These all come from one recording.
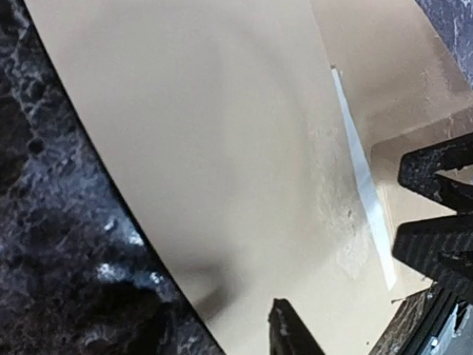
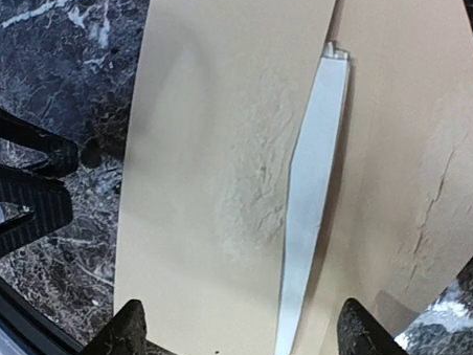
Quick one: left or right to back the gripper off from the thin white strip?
Left.

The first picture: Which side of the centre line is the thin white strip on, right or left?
Right.

